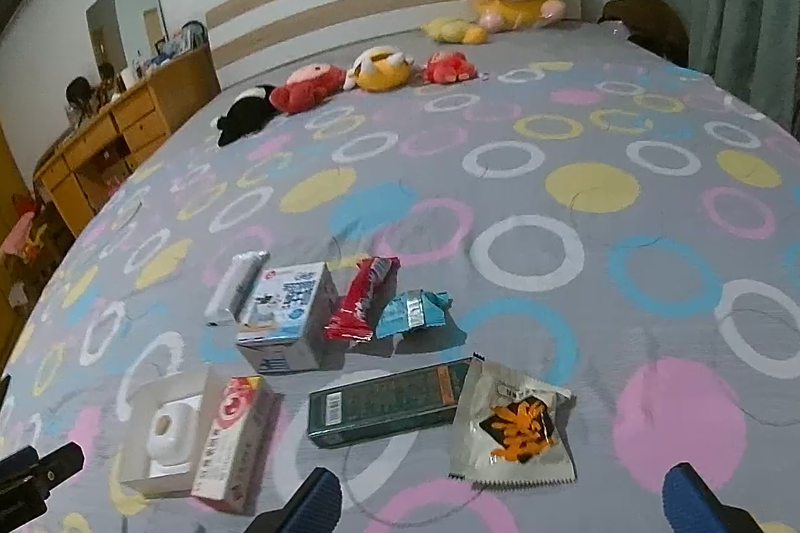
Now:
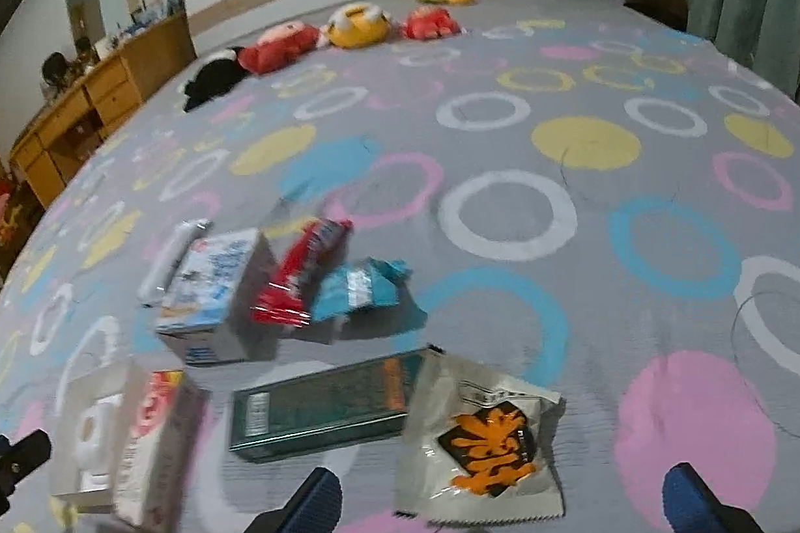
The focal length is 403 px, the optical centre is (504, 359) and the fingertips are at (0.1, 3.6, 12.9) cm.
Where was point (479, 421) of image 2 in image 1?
[511, 411]
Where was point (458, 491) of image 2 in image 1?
[496, 459]
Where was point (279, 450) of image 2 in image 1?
[350, 437]
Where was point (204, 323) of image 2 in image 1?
[283, 338]
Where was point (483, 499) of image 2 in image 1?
[514, 465]
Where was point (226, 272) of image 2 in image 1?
[298, 297]
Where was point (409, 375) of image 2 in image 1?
[457, 377]
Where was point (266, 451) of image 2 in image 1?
[340, 438]
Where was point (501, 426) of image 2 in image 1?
[527, 413]
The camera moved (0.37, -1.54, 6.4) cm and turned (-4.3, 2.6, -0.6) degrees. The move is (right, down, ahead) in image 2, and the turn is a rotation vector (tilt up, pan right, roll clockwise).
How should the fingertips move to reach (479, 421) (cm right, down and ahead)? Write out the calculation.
Match in image 1: (511, 411)
Lens distortion: small
With the camera's turn undone = (511, 411) rotated by (4.3, -2.6, 0.6) degrees = (492, 380)
Disparity in y = 380 − 421 = -41 px
Pixels from centre = 380 − 359 = 21 px
Depth = (focal length × move down − pixels from centre × move ahead) ÷ disparity = (403 × (-1.54) − 21 × 6.4) ÷ (-41) = (-620.62 − 134.4) ÷ (-41) = -755.02 ÷ (-41) = 18.4 cm
Right of the camera = (x − centre x) × depth ÷ focal length = (479 − 504) × 18.4 ÷ 403 = -1.1 cm
Down from the camera = (y − centre y) × depth ÷ focal length = (421 − 359) × 18.4 ÷ 403 = 2.8 cm
Offset = (right, down, depth) − fingertips = (-1.1, 2.8, 18.4) − (0.1, 3.6, 12.9) = (-1.2, -0.8, 5.5) cm
Between the fingers? no
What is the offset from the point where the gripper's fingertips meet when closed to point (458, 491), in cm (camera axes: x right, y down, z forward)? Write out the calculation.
Match in image 1: (496, 459)
Lens distortion: small
With the camera's turn undone = (496, 459) rotated by (4.3, -2.6, 0.6) degrees = (477, 427)
Disparity in y = 427 − 491 = -64 px
Pixels from centre = 427 − 359 = 68 px
Depth = (focal length × move down − pixels from centre × move ahead) ÷ disparity = (403 × (-1.54) − 68 × 6.4) ÷ (-64) = (-620.62 − 435.2) ÷ (-64) = -1055.82 ÷ (-64) = 16.5 cm
Right of the camera ≈ -2.0 cm
Down from the camera ≈ 5.7 cm
Offset = (right, down, depth) − fingertips = (-2.0, 5.7, 16.5) − (0.1, 3.6, 12.9) = (-2.1, 2.1, 3.6) cm
Between the fingers? no
